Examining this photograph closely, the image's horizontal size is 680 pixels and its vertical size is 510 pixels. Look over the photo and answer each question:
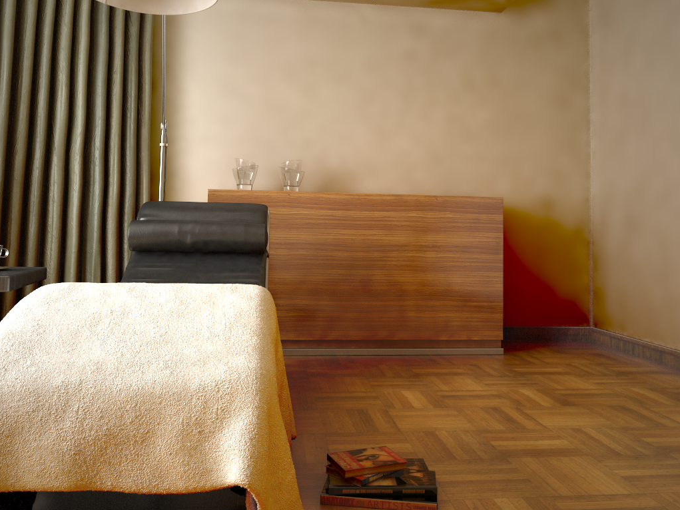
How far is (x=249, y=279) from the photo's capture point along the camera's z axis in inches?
93.7

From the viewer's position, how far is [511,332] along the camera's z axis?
3861mm

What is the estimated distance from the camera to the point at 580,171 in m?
3.90

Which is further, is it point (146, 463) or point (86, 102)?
point (86, 102)

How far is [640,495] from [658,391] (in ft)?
4.07

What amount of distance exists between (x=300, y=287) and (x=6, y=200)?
152 centimetres

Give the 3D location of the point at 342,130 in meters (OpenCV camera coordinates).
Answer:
(0.02, -0.80, 3.70)

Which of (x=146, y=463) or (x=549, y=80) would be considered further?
(x=549, y=80)

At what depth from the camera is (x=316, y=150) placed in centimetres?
368

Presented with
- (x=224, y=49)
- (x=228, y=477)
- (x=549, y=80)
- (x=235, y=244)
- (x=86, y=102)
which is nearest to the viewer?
(x=228, y=477)

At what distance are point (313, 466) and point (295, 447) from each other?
6.4 inches

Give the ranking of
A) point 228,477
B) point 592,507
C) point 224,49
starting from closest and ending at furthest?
1. point 228,477
2. point 592,507
3. point 224,49

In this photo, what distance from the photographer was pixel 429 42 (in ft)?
12.3

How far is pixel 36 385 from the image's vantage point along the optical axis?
112 cm

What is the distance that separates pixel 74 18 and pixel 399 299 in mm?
2315

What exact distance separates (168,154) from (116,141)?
0.43 m

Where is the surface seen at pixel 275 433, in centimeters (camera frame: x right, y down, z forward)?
(-13, 35, 119)

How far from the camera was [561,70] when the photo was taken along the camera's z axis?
3860 mm

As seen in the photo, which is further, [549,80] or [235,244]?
[549,80]

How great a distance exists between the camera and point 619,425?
2152mm

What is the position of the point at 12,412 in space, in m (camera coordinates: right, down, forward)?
(-0.59, 0.28, 1.09)

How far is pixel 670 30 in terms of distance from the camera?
3.09m

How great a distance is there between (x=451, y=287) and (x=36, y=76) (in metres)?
2.45
